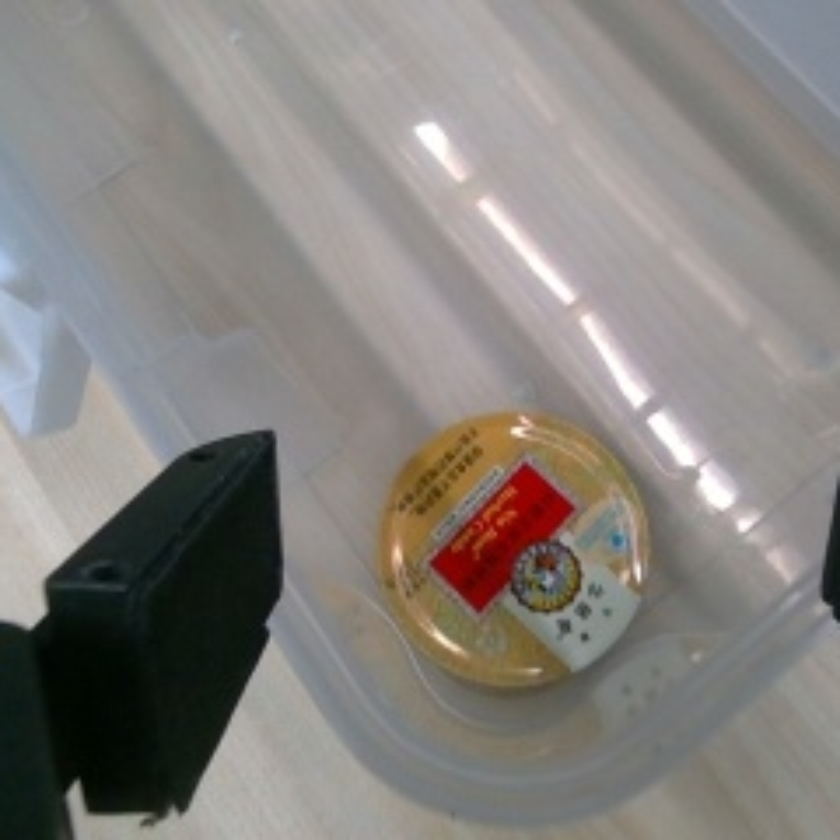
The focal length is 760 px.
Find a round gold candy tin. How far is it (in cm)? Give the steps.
Pixel: (512, 530)
Edge pixels: (512, 414), (512, 684)
Size in pixels = 684 - 414 = 270 px
Actual size ~ 6.9 cm
Depth = focal length * actual size / size in pixels = 760 * 6.9 / 270 = 19.4 cm
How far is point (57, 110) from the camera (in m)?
0.258
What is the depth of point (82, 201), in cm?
24.9
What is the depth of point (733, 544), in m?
0.221
